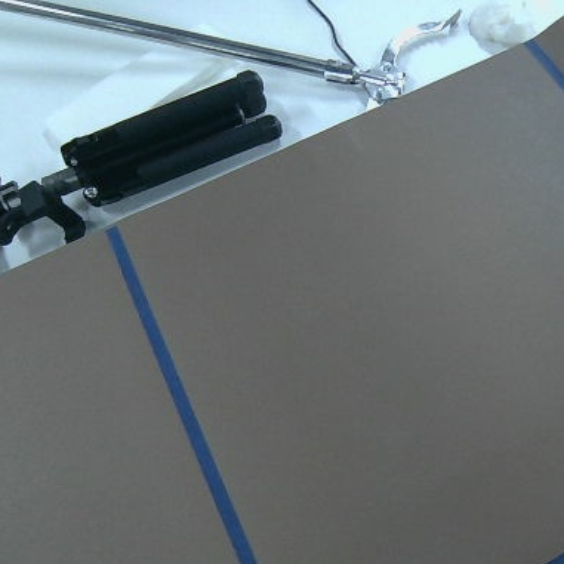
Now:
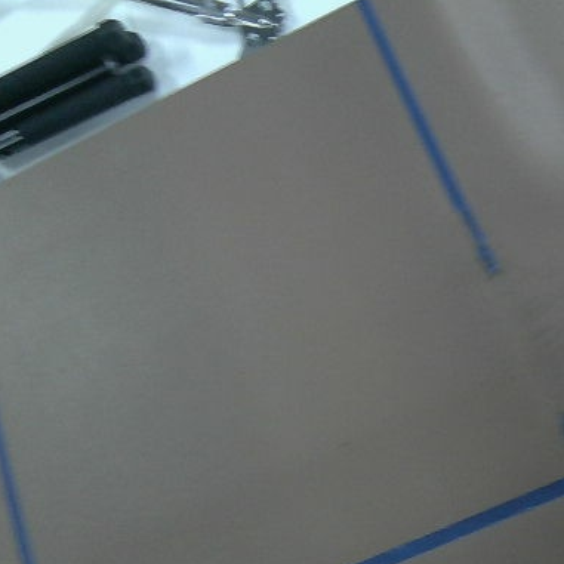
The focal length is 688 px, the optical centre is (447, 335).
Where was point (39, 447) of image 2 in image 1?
[54, 518]
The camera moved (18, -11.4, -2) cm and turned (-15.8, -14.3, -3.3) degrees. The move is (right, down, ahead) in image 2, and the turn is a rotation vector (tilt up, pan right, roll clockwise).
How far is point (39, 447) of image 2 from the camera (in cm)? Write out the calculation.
Same point in image 1: (54, 518)
Lens distortion: small
With the camera's turn undone = (54, 518) rotated by (15.8, 14.3, 3.3) degrees = (262, 300)
Disparity in x = 262 − 39 = 223 px
Pixels from centre = 262 − 447 = -185 px
Depth = (focal length × move right − pixels from centre × move ahead) / disparity = (688 × 18 − (-185) × (-2)) / 223 = (12384 − 370) / 223 = 12014 / 223 = 53.9 cm
